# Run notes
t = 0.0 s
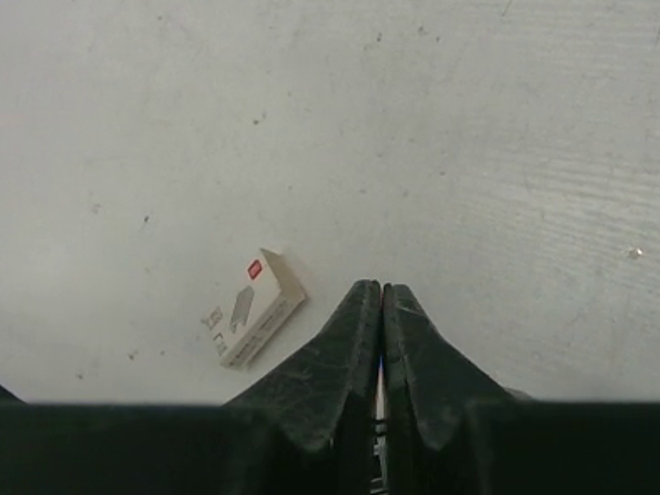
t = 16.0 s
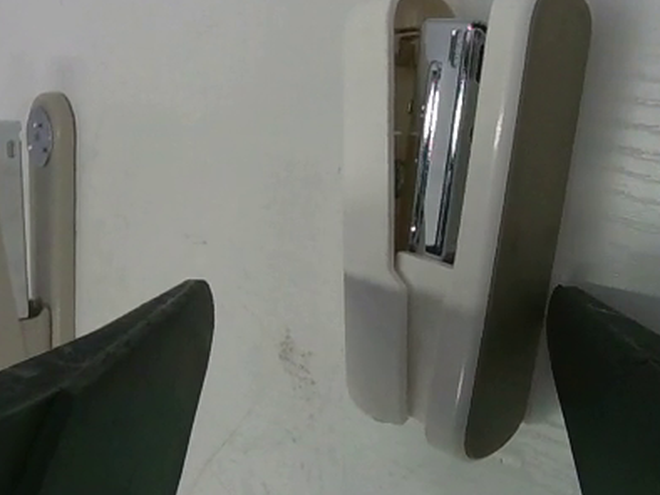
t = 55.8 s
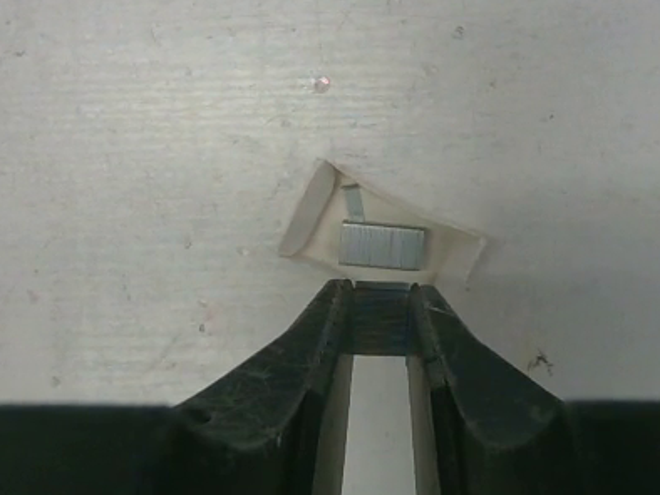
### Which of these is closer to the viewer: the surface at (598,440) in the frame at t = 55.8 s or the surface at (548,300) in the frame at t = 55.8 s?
the surface at (598,440) in the frame at t = 55.8 s

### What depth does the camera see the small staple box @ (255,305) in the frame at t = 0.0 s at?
32.2 cm

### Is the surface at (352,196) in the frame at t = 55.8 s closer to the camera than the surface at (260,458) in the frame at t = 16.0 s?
yes

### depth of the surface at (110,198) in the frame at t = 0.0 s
43.6 cm

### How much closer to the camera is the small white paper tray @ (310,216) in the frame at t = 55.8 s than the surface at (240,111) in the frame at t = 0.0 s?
17.6 cm

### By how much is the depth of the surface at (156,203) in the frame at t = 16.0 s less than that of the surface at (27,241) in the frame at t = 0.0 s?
21.9 cm

